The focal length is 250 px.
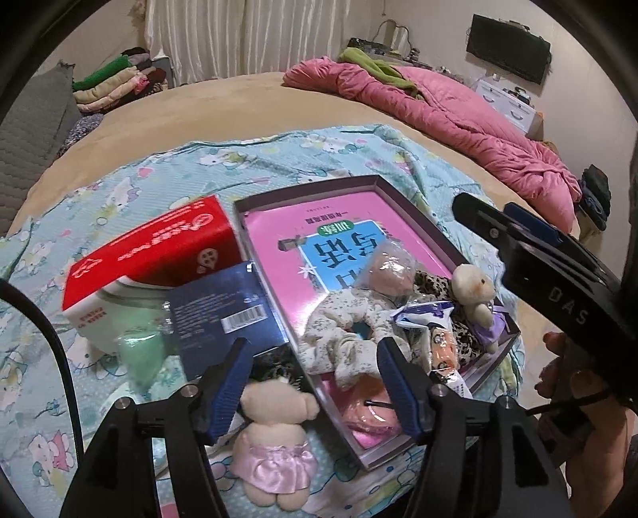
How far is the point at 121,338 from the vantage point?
139mm

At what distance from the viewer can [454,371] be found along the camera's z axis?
158 millimetres

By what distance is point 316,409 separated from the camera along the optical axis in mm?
157

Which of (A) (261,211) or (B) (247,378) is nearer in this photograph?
(B) (247,378)

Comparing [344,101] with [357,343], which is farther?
[344,101]

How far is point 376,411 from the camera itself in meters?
0.163

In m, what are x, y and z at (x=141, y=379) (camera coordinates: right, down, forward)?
(-0.141, 0.081, 0.149)

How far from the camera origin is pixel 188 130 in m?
0.496

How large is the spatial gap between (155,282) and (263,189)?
242 mm

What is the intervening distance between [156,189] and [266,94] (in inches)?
27.94

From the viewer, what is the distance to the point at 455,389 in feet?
0.488

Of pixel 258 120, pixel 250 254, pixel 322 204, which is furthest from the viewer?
pixel 258 120

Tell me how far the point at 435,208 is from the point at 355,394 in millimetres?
323

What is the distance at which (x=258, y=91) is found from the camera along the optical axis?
2.625 ft

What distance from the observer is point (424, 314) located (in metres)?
0.201

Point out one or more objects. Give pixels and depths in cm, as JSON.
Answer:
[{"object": "floral scrunchie", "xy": [347, 323], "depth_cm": 20.3}, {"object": "purple-rimmed box", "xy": [302, 187], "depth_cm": 30.9}, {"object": "pink quilt", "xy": [458, 119], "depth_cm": 57.2}, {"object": "purple dress", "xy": [488, 324], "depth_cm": 19.4}, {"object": "bagged pink ball", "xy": [388, 267], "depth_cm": 21.8}, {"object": "dark blue carton", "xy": [227, 314], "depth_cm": 15.8}]

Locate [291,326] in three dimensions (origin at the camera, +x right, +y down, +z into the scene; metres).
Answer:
(-0.023, 0.043, 0.220)

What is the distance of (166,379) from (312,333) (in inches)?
4.89
